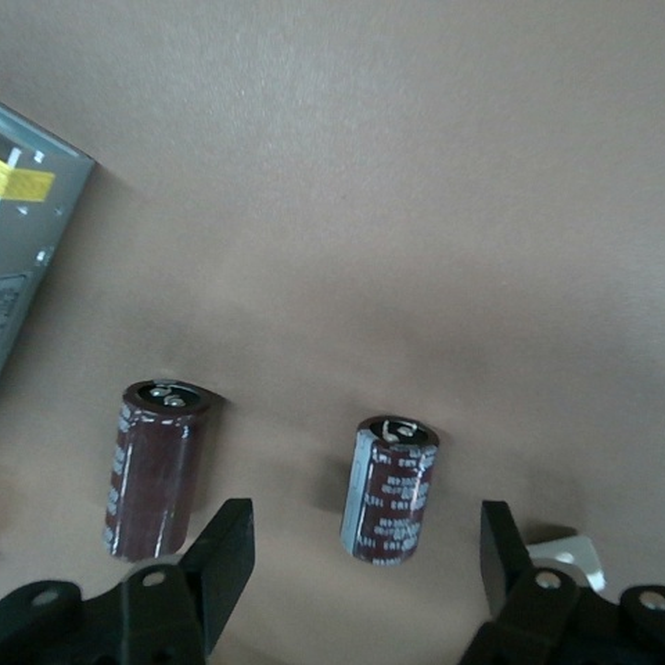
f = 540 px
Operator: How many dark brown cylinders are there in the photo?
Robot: Two cylinders
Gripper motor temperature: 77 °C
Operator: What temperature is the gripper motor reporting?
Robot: The gripper motor is reporting 77 °C.
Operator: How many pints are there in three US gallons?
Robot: 24 pints
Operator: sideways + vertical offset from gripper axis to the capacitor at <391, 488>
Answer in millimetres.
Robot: right 8, up 8
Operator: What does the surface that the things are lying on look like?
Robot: It is a plain, smooth, beige-grey surface.
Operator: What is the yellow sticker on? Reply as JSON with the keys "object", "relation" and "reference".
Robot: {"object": "yellow sticker", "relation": "on", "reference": "grey metal box"}
